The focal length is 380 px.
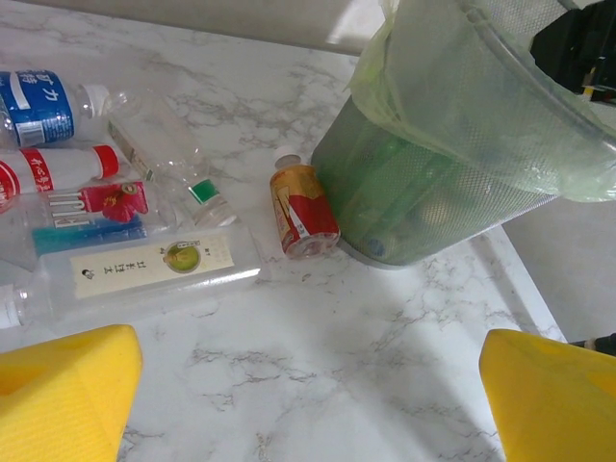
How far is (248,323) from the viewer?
14.80 inches

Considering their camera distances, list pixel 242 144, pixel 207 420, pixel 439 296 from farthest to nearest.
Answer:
pixel 439 296 > pixel 242 144 > pixel 207 420

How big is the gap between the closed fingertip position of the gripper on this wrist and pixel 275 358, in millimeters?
295

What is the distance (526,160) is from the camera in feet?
0.907

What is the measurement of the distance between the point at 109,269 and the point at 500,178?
31.7 cm

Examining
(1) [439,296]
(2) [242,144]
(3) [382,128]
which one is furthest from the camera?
(1) [439,296]

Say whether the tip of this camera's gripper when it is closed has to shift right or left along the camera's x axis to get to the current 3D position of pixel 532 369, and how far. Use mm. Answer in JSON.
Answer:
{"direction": "right", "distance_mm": 44}

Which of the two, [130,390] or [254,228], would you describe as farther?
[254,228]

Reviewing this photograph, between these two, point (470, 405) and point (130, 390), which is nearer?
point (130, 390)

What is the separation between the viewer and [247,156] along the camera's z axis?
1.558ft

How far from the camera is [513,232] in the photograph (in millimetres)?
682

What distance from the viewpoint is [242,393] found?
342mm

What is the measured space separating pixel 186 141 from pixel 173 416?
0.827 feet

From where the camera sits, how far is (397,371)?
0.427m

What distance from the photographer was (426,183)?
349 mm

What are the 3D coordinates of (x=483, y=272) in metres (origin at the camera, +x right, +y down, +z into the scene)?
(0.272, 0.067, 0.576)

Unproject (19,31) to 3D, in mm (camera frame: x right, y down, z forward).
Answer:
(-316, -218, 412)

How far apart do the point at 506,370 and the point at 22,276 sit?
0.359 meters

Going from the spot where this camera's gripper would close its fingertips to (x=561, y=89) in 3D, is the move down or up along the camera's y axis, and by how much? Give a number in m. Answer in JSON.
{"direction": "up", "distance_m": 0.121}

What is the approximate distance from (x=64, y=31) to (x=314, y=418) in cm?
51.4

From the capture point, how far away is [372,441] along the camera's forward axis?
0.376m

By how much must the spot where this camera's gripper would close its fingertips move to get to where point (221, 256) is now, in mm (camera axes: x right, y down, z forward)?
(-76, -6, 237)

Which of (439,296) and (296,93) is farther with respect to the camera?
(296,93)

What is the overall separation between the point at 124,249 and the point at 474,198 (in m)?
0.304

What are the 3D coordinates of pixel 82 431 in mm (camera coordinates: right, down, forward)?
(-44, 40, 73)

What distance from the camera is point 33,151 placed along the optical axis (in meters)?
0.315

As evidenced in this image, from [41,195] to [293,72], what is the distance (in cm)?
41.5
